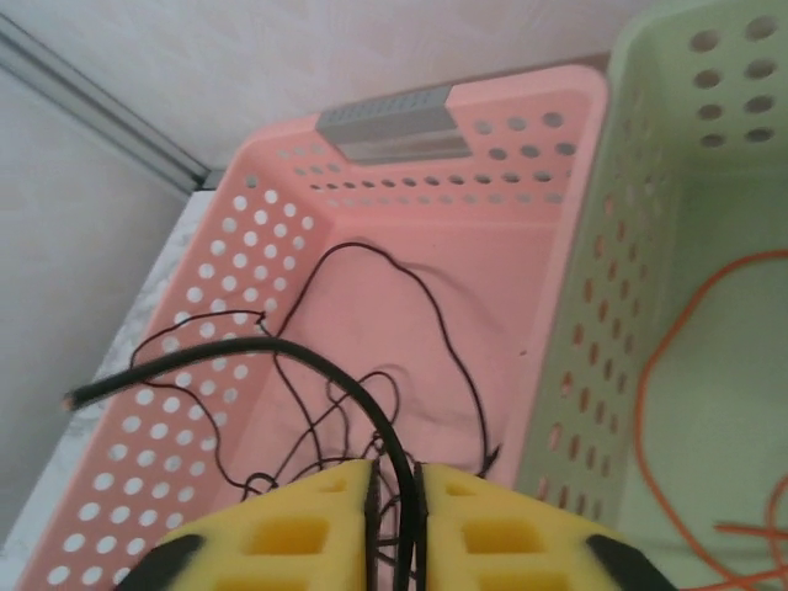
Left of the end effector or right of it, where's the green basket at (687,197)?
Right
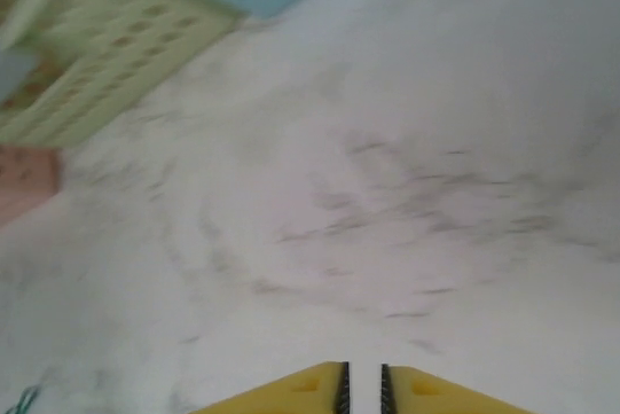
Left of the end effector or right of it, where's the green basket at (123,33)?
Left
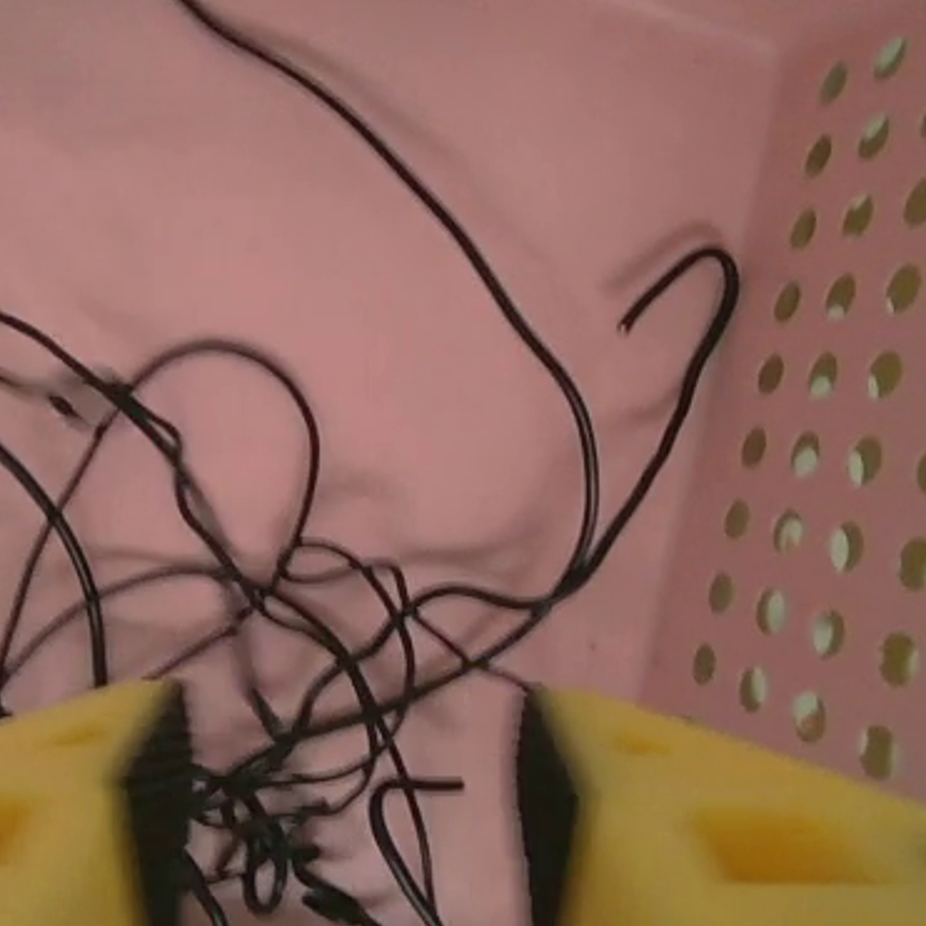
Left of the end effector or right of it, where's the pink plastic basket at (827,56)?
Right
